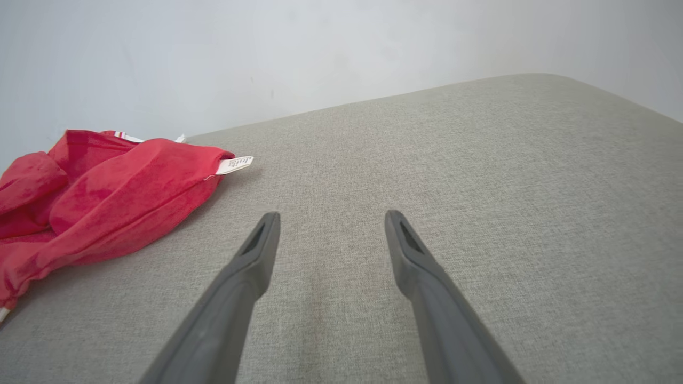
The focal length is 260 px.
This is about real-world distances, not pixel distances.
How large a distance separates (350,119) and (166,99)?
0.48 m

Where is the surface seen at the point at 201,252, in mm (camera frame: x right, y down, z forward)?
(-107, 30, 196)

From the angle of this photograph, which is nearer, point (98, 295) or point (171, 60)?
point (98, 295)

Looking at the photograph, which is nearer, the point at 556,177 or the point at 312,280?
the point at 312,280

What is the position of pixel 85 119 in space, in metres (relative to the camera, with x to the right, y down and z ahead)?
(-0.608, -0.221, 0.581)

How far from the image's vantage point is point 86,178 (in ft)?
0.70

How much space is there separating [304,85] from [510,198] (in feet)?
1.63

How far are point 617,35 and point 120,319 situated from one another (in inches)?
34.58

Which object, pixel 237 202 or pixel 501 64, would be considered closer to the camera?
pixel 237 202

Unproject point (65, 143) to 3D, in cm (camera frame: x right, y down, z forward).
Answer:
(-28.1, -7.0, 24.7)

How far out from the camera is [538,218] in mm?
164

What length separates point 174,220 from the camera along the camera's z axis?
0.682ft

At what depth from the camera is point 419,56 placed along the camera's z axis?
51.9cm

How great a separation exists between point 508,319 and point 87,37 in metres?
0.80

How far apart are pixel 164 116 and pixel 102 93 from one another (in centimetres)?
13.6

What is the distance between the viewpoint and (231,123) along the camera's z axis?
598mm

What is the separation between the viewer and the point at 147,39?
491 millimetres

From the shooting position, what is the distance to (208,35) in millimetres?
492

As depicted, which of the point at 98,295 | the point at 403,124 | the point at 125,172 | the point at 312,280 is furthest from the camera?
the point at 403,124

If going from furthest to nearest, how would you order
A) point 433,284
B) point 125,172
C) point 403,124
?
point 403,124 → point 125,172 → point 433,284

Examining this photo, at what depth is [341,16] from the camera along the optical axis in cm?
47.8

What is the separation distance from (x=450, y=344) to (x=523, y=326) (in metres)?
0.09

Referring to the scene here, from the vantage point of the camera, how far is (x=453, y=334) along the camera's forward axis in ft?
0.21
